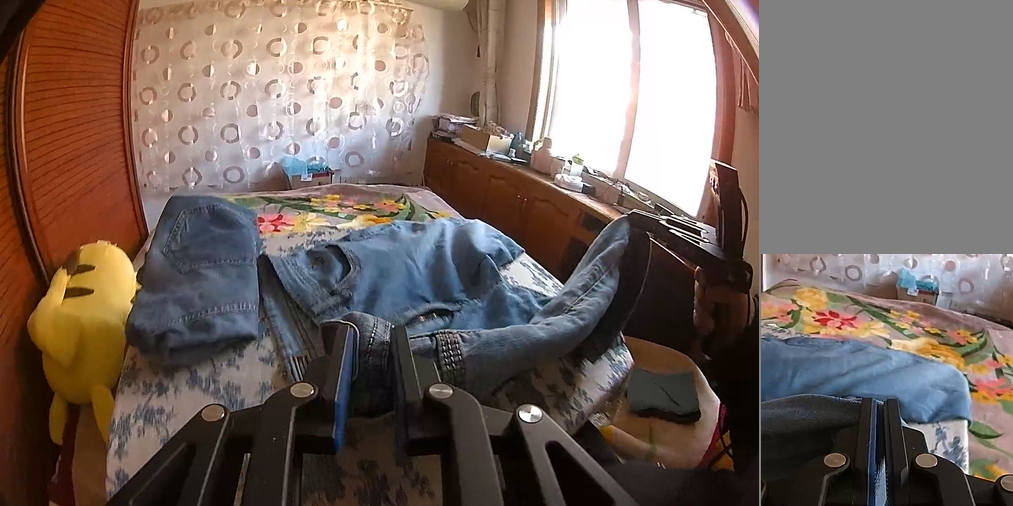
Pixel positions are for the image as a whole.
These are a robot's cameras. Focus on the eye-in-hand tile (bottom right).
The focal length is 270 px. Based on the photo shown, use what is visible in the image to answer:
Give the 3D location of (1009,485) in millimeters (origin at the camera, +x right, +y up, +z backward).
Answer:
(35, -31, -73)

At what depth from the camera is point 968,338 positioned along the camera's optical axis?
51.49 inches

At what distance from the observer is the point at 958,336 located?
4.269 feet

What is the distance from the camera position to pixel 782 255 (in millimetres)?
2284

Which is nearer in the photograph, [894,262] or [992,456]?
[992,456]

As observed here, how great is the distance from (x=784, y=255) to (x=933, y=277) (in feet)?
4.429

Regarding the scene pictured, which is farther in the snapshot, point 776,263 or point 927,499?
point 776,263

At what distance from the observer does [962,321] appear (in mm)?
1495

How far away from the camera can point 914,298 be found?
2.059m

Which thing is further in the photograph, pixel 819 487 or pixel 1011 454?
pixel 1011 454

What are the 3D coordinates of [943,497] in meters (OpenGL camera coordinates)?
(0.015, -0.031, -0.070)

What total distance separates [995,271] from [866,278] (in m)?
1.074

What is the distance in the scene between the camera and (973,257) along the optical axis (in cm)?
200.9

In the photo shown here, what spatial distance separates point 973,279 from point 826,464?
226.9cm

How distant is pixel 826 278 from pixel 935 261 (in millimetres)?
957

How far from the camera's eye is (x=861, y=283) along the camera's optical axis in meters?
2.299

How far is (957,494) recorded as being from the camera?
0.070m
